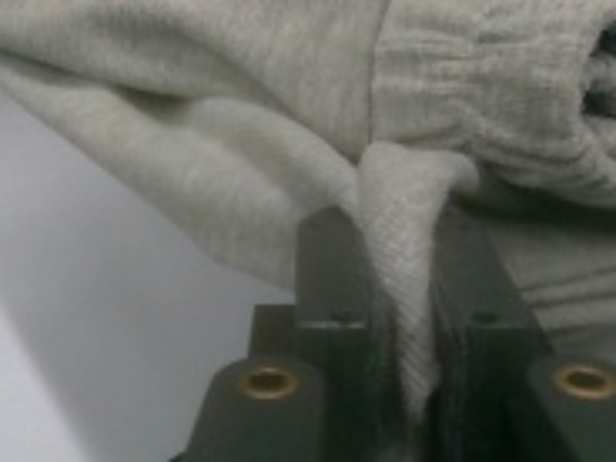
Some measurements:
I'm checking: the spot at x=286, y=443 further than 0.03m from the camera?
yes
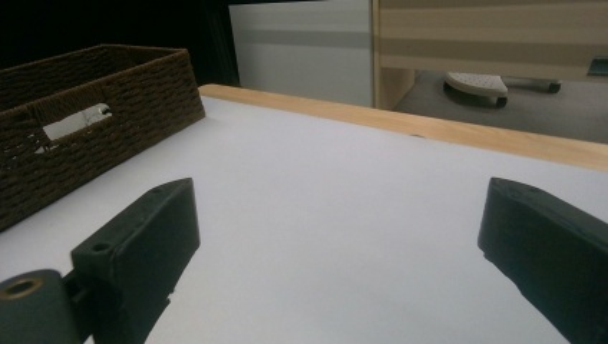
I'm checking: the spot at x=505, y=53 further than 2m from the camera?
no
